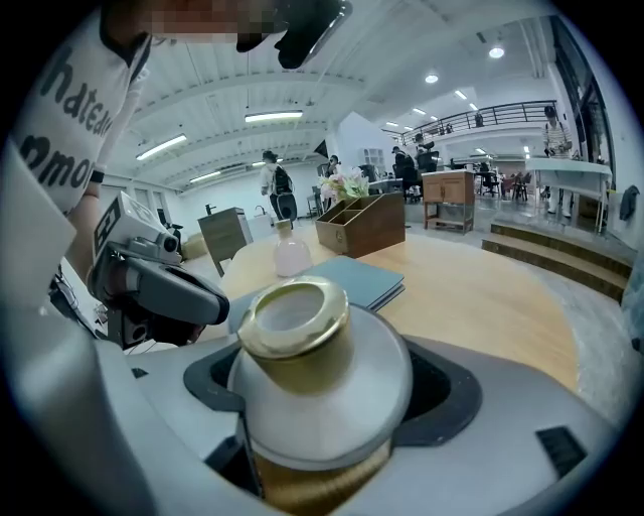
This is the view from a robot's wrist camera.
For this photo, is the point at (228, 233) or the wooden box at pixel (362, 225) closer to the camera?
The wooden box at pixel (362, 225)
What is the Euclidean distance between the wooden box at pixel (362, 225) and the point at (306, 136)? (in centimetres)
548.5 centimetres
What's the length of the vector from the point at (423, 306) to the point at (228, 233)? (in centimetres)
194.1 centimetres
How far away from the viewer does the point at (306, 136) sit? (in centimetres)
410.7 centimetres
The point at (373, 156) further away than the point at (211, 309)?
Yep
